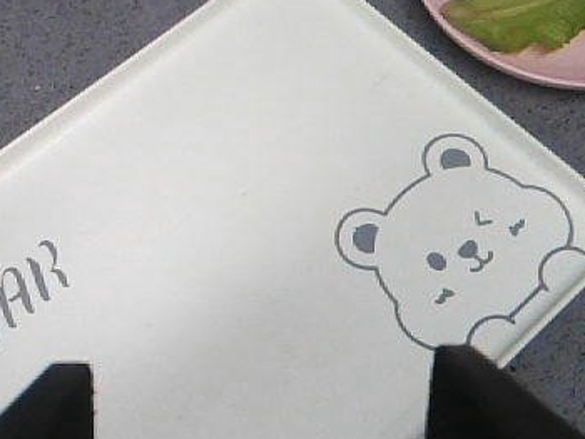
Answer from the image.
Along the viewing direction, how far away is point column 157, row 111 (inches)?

Roughly 18.2 inches.

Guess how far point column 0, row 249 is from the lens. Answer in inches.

I'd estimate 16.8 inches.

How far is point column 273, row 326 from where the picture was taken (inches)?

Looks like 16.3 inches.

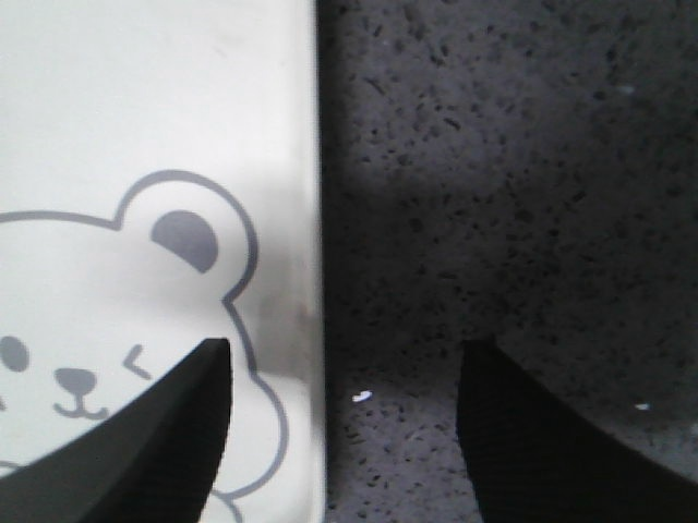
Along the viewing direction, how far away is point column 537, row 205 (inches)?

Roughly 4.7 inches.

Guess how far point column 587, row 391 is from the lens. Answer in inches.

I'd estimate 5.1 inches.

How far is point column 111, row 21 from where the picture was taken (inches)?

Looks like 4.7 inches.

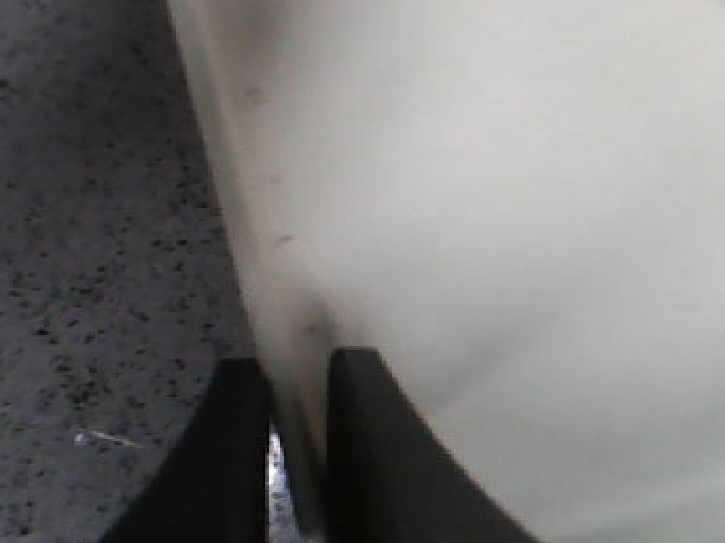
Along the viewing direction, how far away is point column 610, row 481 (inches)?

Roughly 5.6 inches.

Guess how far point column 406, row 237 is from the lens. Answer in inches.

I'd estimate 5.4 inches.

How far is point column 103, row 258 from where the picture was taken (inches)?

Looks like 7.9 inches.

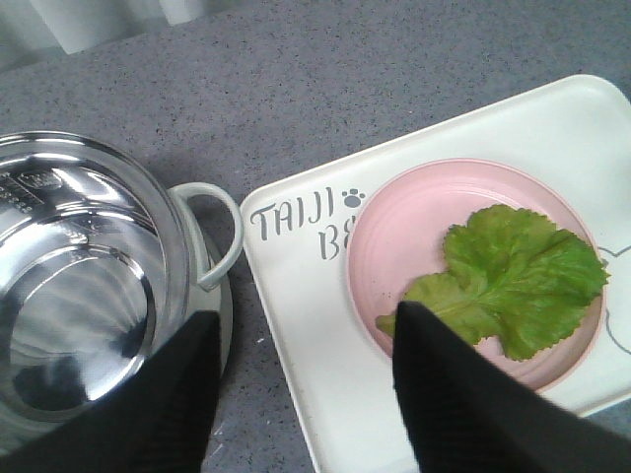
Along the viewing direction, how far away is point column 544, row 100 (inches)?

Roughly 18.2 inches.

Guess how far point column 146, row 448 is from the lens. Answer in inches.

I'd estimate 2.7 inches.

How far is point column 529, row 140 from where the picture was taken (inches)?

Looks like 17.6 inches.

